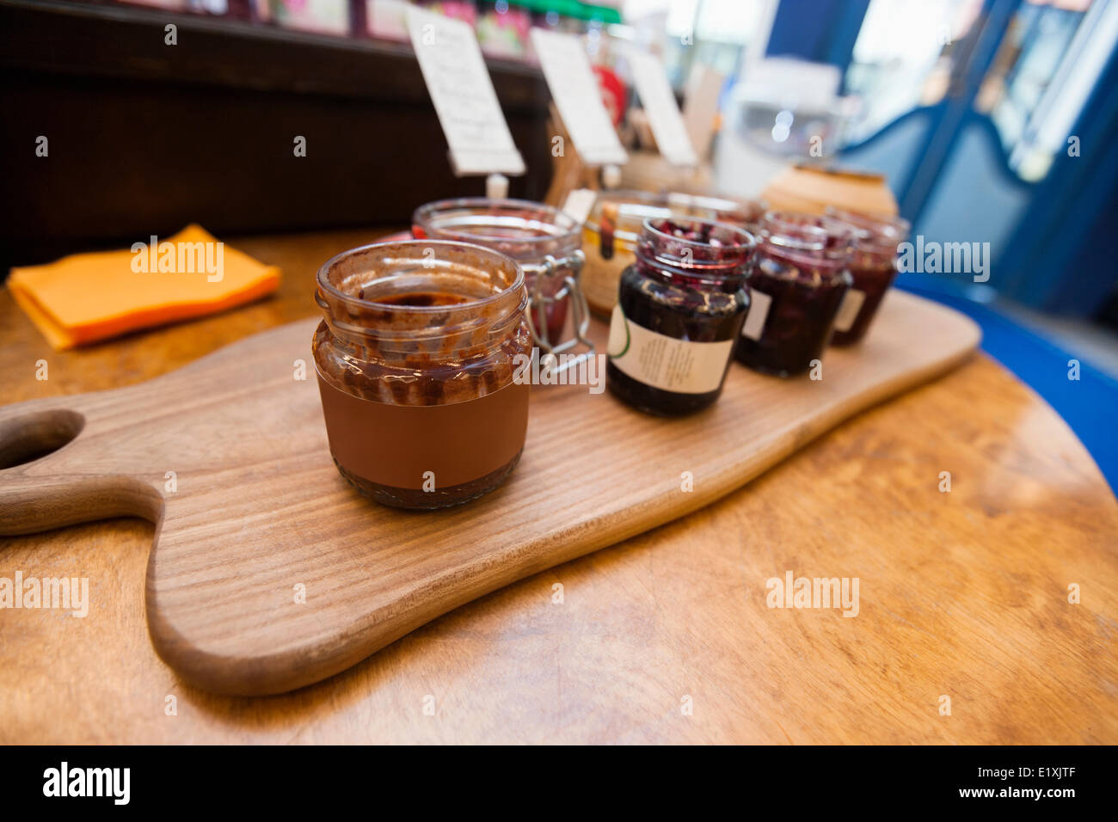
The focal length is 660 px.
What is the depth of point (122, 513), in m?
0.246
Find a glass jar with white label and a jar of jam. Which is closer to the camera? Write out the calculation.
Glass jar with white label: at (678, 315), depth ≈ 28.3 cm
Jar of jam: at (421, 371), depth ≈ 22.0 cm
Comparison: 22.0 < 28.3
Answer: jar of jam
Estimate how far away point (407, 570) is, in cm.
22.0
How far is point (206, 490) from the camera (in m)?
0.239
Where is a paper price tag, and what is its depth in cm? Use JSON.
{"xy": [462, 94], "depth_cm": 34.8}
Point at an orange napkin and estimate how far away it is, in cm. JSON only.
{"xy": [138, 287], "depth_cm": 36.4}
